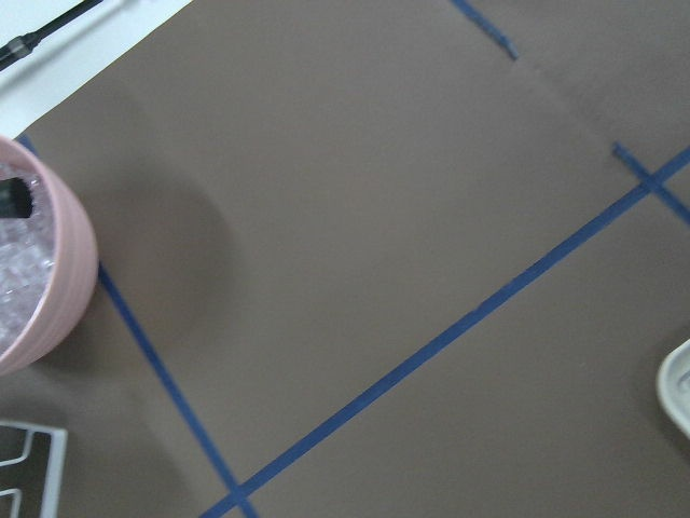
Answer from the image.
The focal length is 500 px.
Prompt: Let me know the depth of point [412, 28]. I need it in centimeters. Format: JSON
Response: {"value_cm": 44.2}

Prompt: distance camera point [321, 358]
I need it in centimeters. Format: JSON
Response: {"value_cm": 39.3}

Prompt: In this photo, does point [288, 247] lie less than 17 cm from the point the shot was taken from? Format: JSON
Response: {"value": false}

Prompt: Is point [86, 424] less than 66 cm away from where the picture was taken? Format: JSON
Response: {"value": true}

